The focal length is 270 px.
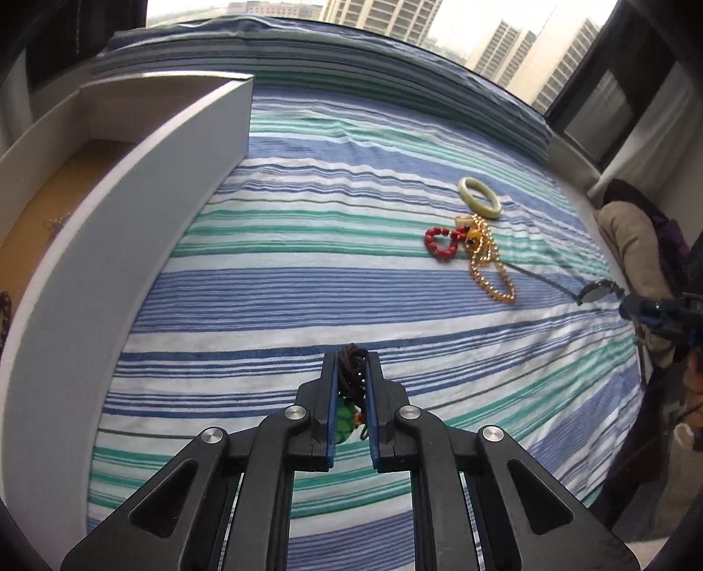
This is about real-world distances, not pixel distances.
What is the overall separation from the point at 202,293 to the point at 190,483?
0.156 meters

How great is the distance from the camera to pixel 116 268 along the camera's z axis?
4.69 inches

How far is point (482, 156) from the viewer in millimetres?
448

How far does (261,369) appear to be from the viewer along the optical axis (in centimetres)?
16.9

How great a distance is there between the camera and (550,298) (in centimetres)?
30.0

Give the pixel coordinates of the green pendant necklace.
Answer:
(345, 417)

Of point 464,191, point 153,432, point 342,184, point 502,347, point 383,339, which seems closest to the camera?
point 153,432

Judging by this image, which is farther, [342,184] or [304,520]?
[342,184]

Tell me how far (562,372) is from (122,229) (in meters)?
0.437

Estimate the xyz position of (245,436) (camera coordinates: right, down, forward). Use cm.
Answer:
(-3.2, 4.5, 7.1)

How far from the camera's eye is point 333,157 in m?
0.300

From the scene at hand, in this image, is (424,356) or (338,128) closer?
(424,356)

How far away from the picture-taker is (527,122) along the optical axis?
0.507 m

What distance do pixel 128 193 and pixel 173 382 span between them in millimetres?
122

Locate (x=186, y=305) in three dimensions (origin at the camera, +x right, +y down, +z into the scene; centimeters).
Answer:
(-11.8, 1.1, 17.2)

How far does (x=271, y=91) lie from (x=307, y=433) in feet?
1.629

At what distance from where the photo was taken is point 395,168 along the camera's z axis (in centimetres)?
32.3

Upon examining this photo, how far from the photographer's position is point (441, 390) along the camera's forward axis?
0.198 m
